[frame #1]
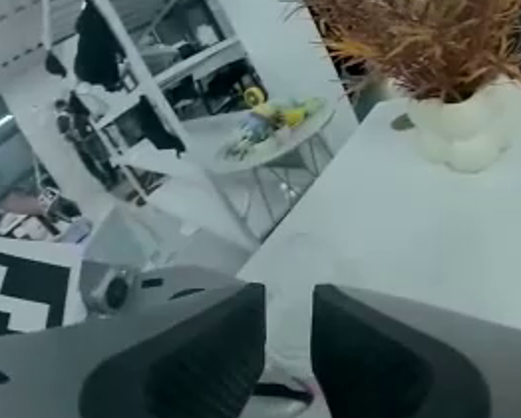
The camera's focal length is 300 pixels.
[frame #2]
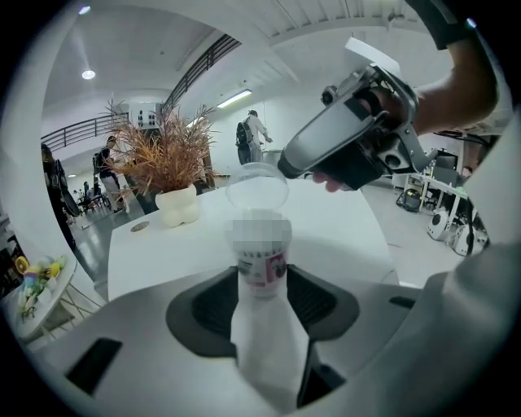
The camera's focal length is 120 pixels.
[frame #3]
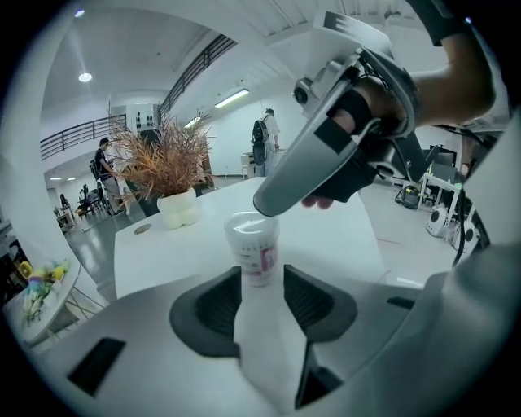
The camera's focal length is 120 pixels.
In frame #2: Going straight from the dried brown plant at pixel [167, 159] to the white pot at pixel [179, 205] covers 0.1 m.
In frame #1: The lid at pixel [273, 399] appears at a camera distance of 0.2 m.
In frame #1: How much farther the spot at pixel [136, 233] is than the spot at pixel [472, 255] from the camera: 1.2 m.
